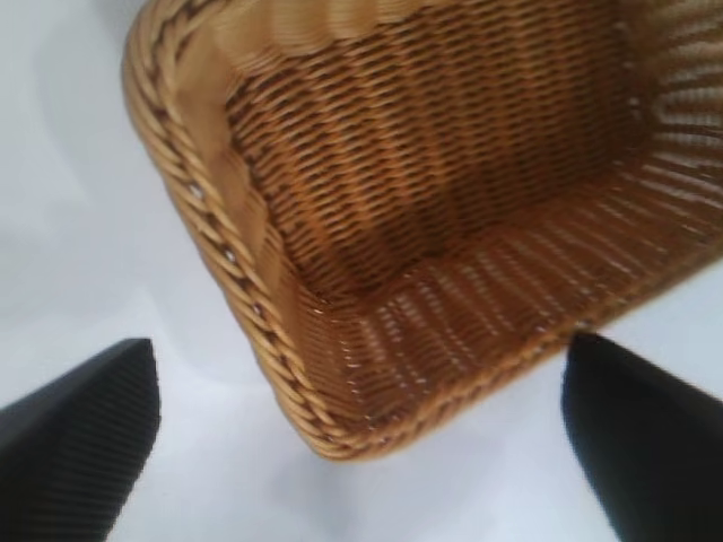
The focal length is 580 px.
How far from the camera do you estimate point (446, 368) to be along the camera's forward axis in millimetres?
248

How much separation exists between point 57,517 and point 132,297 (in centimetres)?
20.6

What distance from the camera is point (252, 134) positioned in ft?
0.840

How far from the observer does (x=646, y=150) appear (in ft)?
1.040

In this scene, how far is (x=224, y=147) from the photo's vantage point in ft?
0.770

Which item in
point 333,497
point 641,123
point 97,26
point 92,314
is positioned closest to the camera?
point 97,26

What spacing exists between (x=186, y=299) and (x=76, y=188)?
72mm

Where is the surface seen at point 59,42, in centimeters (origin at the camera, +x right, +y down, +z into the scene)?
(-12.8, -8.9, 24.0)

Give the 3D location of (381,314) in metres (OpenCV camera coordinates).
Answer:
(0.007, 0.030, 0.293)

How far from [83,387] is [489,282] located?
220 millimetres

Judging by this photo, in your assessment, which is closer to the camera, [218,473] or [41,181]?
[41,181]

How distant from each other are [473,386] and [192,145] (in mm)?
144

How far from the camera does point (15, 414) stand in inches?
3.34

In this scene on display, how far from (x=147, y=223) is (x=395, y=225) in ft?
0.394

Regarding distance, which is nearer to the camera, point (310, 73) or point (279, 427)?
point (310, 73)

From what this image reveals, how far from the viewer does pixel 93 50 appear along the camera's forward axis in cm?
24.5

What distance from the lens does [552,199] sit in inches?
12.54

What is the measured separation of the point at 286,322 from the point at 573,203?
17.5 centimetres

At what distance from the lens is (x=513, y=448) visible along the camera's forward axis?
390 mm

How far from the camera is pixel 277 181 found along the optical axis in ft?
0.874

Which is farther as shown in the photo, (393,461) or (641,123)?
(393,461)

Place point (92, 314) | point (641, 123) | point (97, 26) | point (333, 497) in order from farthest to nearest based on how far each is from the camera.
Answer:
point (333, 497) → point (641, 123) → point (92, 314) → point (97, 26)

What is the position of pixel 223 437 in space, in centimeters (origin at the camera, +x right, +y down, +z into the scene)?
(-8.0, 10.0, 31.9)
